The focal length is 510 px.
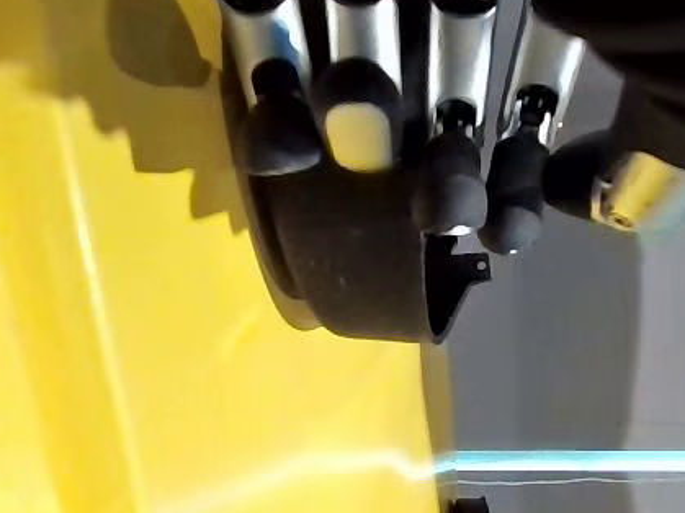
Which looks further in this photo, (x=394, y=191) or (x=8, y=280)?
(x=394, y=191)

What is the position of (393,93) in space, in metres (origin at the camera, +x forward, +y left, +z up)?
(0.096, -0.010, 0.030)

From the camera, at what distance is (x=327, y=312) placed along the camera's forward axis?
142 millimetres

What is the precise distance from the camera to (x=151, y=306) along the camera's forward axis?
106 mm

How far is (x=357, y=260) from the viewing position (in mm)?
129

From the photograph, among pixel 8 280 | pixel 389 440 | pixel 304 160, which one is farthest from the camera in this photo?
pixel 389 440

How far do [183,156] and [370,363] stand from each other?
139mm

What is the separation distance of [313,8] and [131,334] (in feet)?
0.23

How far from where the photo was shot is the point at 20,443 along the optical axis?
8.2 cm

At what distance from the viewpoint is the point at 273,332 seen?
14.5 cm

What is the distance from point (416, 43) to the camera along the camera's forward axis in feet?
0.33

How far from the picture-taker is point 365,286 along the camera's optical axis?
0.435ft

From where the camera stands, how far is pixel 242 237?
130mm

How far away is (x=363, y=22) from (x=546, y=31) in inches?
1.55

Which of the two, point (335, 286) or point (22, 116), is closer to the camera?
point (22, 116)

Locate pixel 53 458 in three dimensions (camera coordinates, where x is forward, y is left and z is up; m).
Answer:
(0.087, 0.045, -0.032)

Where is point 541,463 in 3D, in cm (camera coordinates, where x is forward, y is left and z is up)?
(80.8, -32.9, -34.3)

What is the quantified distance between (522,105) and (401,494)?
0.23 m

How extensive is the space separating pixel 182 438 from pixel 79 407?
0.085 ft

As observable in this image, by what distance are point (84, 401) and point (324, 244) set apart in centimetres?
6.0

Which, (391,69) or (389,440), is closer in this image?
(391,69)

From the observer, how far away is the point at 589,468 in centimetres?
79.3

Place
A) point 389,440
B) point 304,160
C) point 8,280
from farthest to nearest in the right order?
point 389,440 → point 304,160 → point 8,280
